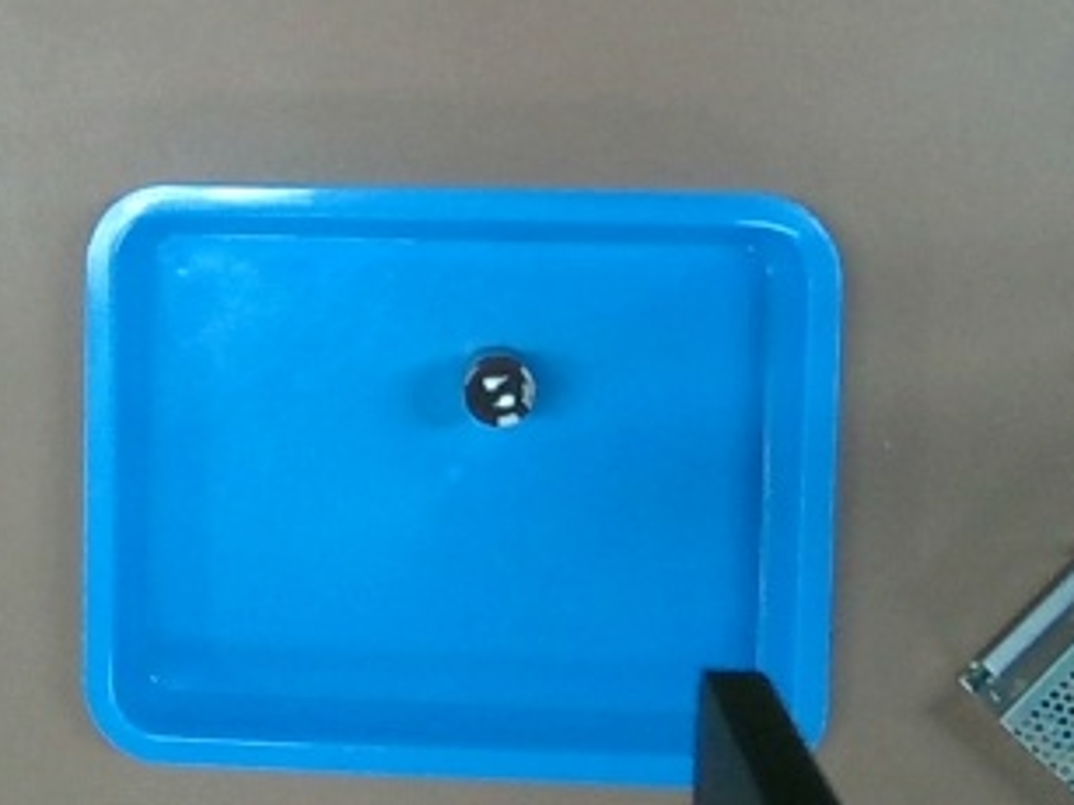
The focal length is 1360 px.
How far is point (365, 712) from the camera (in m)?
0.63
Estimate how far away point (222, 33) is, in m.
0.63
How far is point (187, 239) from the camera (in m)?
0.63
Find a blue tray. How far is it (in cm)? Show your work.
Pixel: (344, 575)
Opposite edges: (89, 478), (830, 491)
Apparent span = √((830 - 89)² + (491 - 478)²) = 741 px
Actual span ≈ 33.2 cm
Depth = focal length · actual span / apparent span = 1360 · 33.2 / 741 = 60.9 cm
